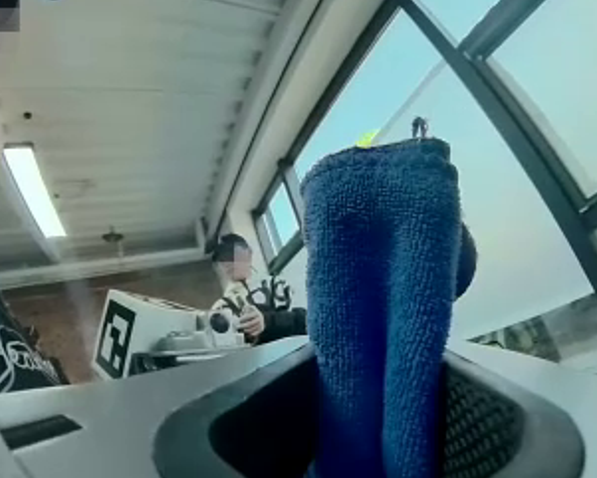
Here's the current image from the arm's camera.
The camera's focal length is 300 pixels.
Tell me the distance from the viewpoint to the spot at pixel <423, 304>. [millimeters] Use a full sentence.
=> Relative to the camera, the spot at pixel <423, 304> sits at a depth of 79 millimeters.
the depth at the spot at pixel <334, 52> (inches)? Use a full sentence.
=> Seen from the camera, the spot at pixel <334, 52> lies at a depth of 65.6 inches.
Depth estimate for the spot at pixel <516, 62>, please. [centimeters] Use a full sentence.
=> The camera is separated from the spot at pixel <516, 62> by 85.9 centimeters.
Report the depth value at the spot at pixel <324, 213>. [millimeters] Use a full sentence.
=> Along the camera's viewing axis, the spot at pixel <324, 213> is 93 millimeters out.
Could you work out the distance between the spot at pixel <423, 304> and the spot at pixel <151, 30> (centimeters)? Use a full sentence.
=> The 3D distance between the spot at pixel <423, 304> and the spot at pixel <151, 30> comes to 209.0 centimeters.
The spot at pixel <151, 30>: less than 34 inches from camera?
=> No.
